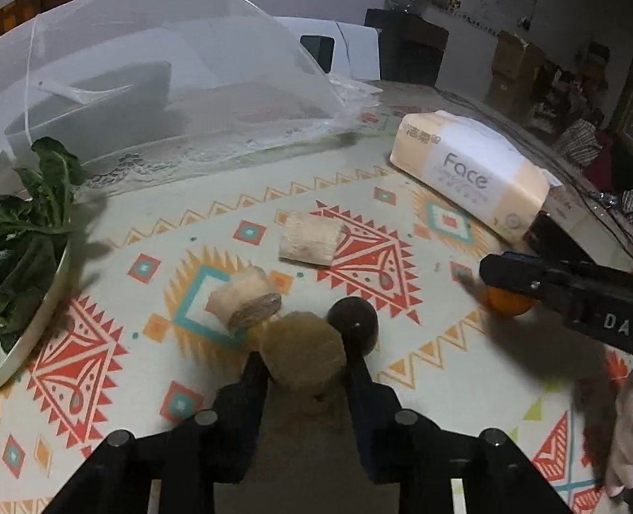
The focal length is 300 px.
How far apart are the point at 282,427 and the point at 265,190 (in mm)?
165

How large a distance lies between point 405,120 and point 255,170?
13.5 centimetres

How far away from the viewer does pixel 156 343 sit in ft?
0.42

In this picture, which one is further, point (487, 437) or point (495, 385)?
point (495, 385)

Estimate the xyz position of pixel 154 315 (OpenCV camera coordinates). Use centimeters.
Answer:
(-8.5, 2.9, 13.9)

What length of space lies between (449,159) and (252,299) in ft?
0.63

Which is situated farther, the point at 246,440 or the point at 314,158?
the point at 314,158

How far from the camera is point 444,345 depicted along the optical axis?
0.484 ft

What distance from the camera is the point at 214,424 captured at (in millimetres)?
71

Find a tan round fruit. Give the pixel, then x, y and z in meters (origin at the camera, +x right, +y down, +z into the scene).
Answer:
(302, 354), at (-0.005, 0.035, 0.105)

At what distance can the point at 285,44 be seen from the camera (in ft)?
0.73

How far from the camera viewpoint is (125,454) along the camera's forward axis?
0.05 m

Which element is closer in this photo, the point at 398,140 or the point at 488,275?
the point at 488,275

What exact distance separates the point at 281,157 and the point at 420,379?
0.21 m

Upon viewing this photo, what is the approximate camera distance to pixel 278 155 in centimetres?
25.5

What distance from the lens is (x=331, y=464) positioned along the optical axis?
102 mm

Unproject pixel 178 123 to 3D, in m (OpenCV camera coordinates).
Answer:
(-0.113, -0.115, 0.214)

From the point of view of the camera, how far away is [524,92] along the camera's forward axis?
1.71 meters
